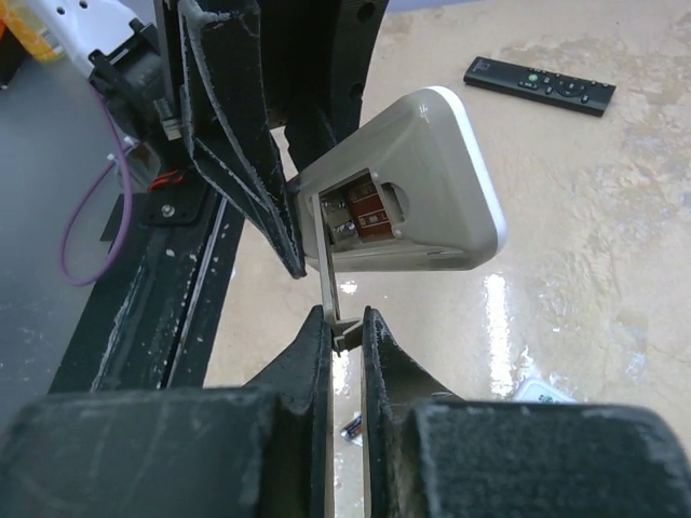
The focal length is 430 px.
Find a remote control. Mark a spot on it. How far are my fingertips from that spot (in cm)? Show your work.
Where the fingertips would meet: pixel (350, 316), depth ~ 14.9 cm
Remote control: pixel (584, 96), depth ~ 42.1 cm
Forward = object depth - fingertip depth = 42.1 - 14.9 = 27.2 cm
Right of the fingertips ~ 23.2 cm
Down from the fingertips ~ -18.7 cm
Straight-line distance = sqrt(forward**2 + right**2 + down**2) = sqrt(27.2**2 + 23.2**2 + (-18.7)**2) = 40.3 cm
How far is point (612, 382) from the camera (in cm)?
30.5
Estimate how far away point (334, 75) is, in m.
0.162
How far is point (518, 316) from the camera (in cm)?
34.2
